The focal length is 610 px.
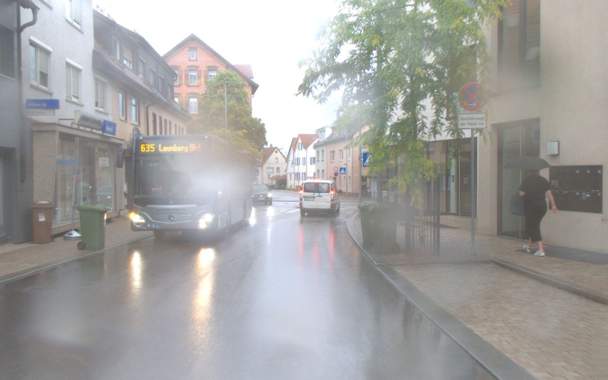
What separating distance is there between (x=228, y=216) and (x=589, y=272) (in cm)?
1190

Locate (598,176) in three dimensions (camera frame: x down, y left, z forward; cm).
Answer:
(-26, -598, 1248)

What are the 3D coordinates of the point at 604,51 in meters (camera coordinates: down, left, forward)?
(-2.63, -5.99, 12.26)

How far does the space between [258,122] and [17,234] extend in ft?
155

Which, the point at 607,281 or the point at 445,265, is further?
the point at 445,265

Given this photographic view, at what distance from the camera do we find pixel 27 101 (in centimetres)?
1624

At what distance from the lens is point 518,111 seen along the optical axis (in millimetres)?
14843

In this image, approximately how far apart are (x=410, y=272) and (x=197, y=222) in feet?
25.8

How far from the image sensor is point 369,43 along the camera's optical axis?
1183 centimetres

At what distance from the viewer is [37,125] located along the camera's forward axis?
1661 cm

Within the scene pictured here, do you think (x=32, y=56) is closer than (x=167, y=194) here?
No

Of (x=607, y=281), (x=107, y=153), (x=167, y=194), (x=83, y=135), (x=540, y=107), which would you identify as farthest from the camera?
(x=107, y=153)

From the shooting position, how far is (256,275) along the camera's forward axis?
1096 centimetres

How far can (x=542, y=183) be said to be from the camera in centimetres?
1231

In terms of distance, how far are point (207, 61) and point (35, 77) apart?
51874 millimetres

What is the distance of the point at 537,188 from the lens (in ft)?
40.3

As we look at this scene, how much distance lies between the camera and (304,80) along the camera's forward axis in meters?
12.8

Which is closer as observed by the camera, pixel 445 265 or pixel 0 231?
pixel 445 265

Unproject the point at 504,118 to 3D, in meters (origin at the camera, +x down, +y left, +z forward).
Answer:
(-1.70, -5.02, 15.33)

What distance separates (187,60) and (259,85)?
8463 mm

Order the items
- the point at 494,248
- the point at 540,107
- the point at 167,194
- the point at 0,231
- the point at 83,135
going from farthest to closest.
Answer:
the point at 83,135 → the point at 167,194 → the point at 0,231 → the point at 540,107 → the point at 494,248

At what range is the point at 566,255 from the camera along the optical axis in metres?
12.2

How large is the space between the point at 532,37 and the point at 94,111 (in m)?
17.0
